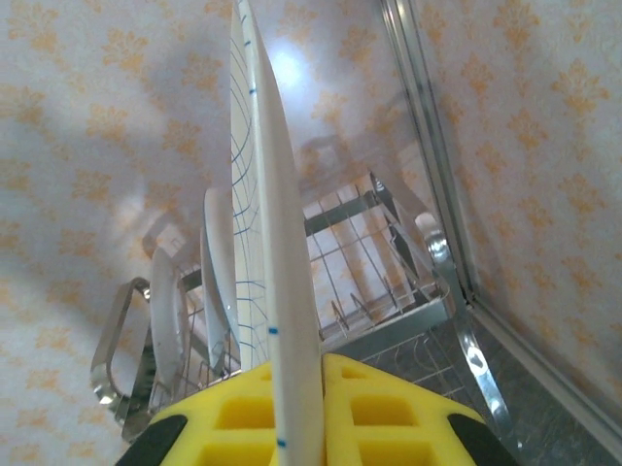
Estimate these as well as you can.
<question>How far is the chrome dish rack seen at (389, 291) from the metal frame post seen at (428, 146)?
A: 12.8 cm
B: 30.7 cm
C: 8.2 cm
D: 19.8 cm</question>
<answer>B</answer>
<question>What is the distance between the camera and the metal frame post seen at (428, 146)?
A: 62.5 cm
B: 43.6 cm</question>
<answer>A</answer>
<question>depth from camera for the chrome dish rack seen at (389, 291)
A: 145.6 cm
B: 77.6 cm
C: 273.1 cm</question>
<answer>B</answer>
